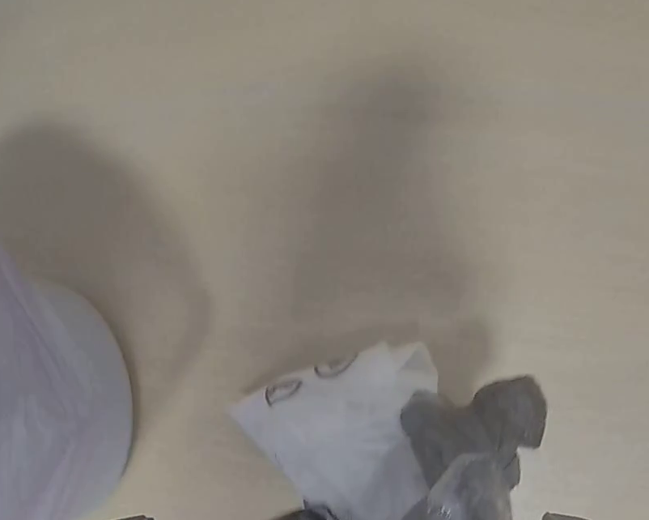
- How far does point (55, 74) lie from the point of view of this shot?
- Close to 36.1 cm.
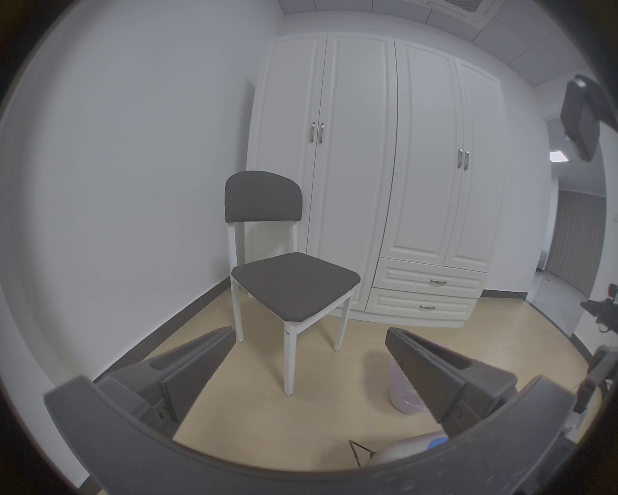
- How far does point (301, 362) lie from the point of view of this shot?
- Close to 68.7 cm.
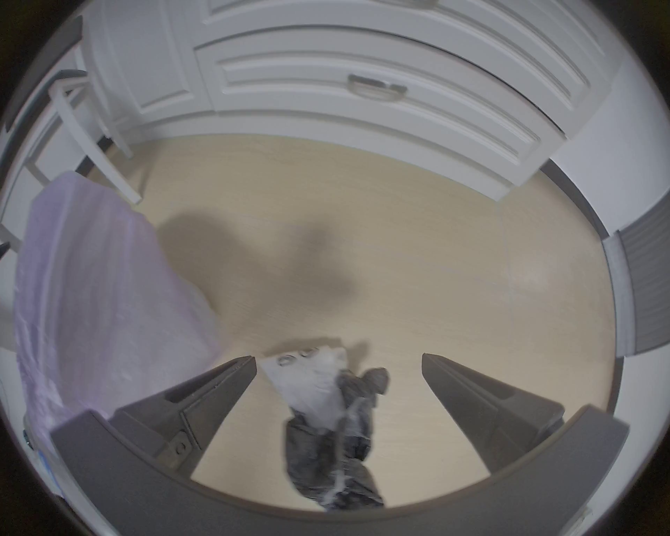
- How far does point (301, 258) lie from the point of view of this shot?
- Close to 29.0 cm.
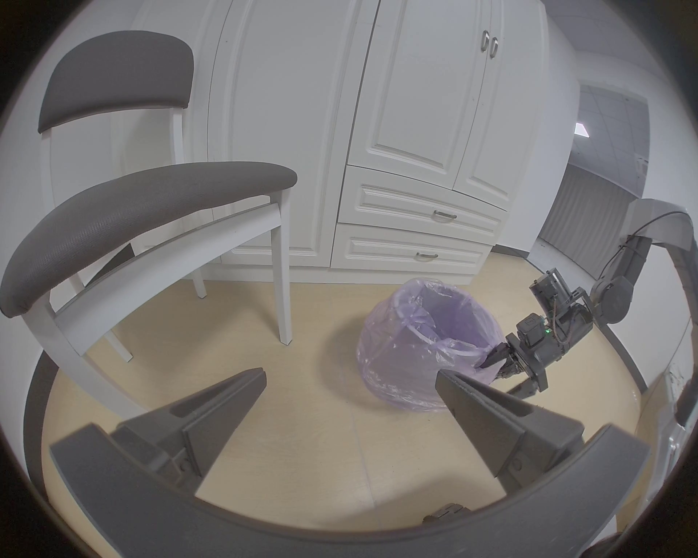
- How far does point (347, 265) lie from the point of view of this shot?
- Close to 71.7 cm.
